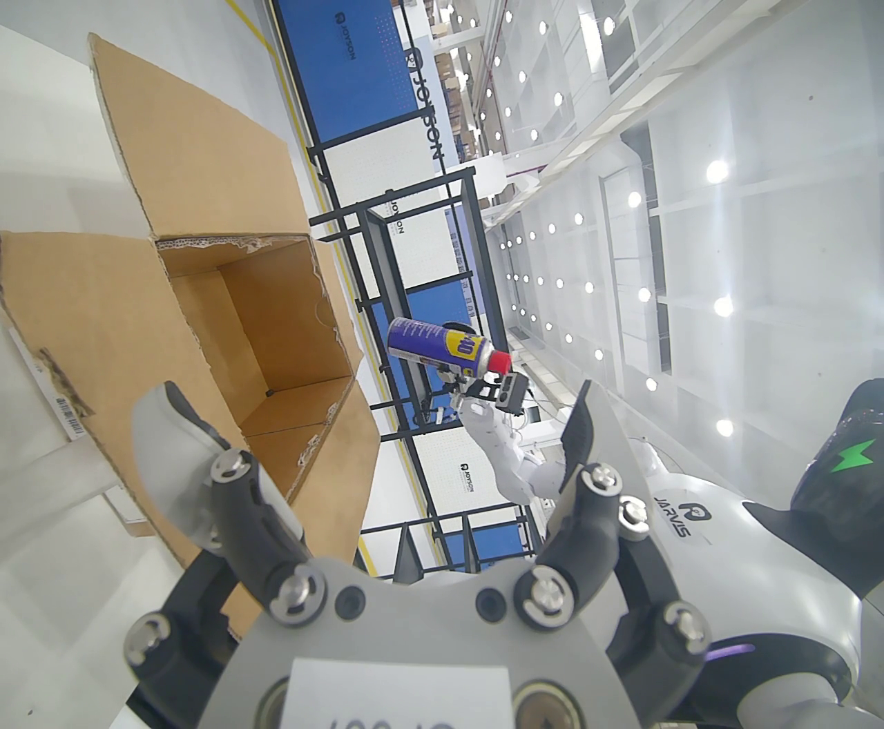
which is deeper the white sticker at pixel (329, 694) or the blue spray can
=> The blue spray can
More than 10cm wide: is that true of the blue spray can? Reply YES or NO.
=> NO
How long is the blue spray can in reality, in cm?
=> Approximately 19.3cm
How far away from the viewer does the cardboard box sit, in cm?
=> Approximately 50.8cm
